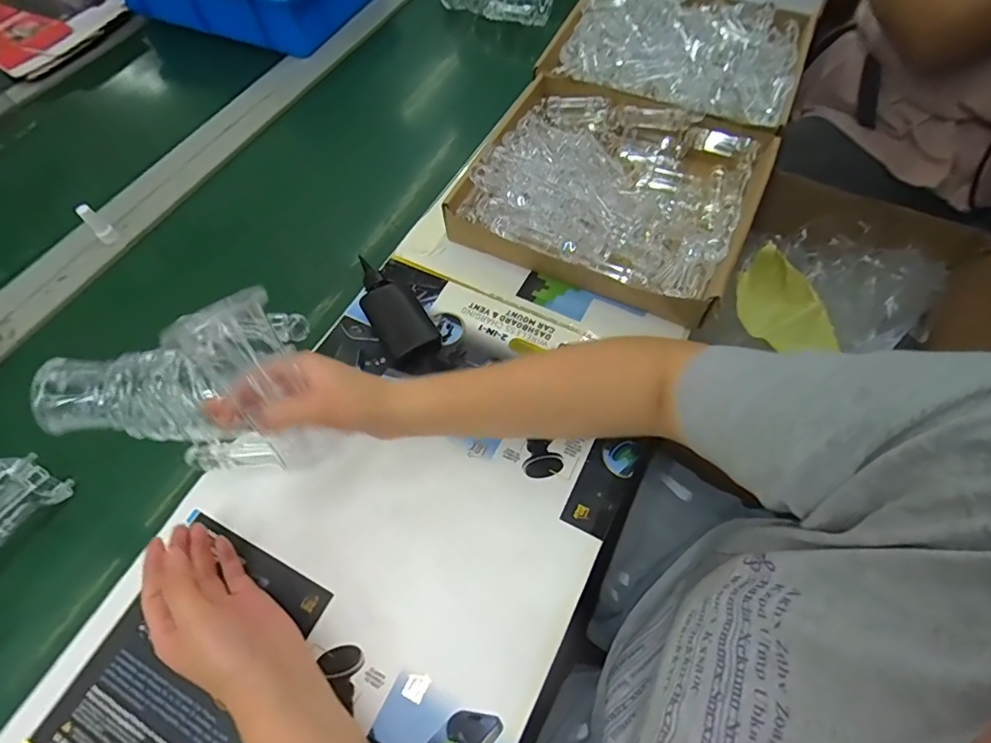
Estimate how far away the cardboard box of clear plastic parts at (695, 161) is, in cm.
57.8
